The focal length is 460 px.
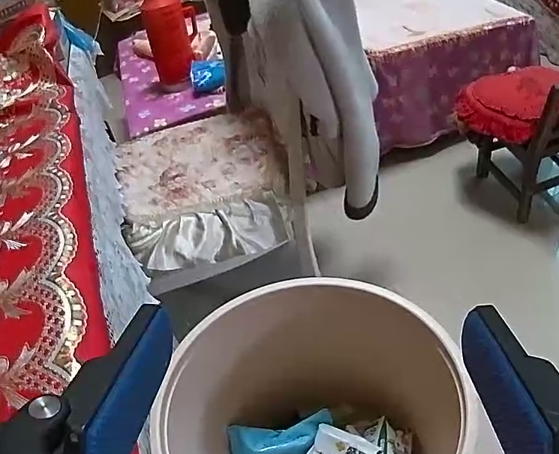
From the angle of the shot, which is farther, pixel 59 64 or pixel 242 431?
pixel 59 64

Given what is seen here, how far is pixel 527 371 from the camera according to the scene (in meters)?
0.082

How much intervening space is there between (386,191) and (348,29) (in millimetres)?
900

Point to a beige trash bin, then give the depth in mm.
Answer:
(230, 357), 452 mm

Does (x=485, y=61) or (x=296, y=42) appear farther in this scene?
(x=485, y=61)

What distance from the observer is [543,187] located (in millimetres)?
1261

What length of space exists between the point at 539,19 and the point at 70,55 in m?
2.173

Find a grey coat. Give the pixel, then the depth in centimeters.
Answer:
(314, 19), 59.8 centimeters

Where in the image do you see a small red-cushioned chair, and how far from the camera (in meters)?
(523,117), 1.120 meters

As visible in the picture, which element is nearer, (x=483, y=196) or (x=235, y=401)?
(x=235, y=401)

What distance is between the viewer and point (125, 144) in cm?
112.4

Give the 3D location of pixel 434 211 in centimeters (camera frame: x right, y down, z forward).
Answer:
(49.7, -4.7, 143.5)

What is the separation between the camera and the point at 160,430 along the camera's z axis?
0.349 metres

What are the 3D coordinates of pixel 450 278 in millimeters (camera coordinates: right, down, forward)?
(484, 151, 1251)

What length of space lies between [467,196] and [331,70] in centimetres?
98.1

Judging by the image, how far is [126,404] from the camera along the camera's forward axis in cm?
8.5

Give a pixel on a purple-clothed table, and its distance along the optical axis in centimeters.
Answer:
(425, 34), 139.9 centimeters

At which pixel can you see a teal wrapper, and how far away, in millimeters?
(265, 446), 475 millimeters

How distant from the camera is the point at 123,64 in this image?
63.63 inches

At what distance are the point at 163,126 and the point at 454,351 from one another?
3.479 feet

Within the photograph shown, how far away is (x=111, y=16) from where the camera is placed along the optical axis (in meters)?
2.281

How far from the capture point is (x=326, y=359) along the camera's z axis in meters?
0.494
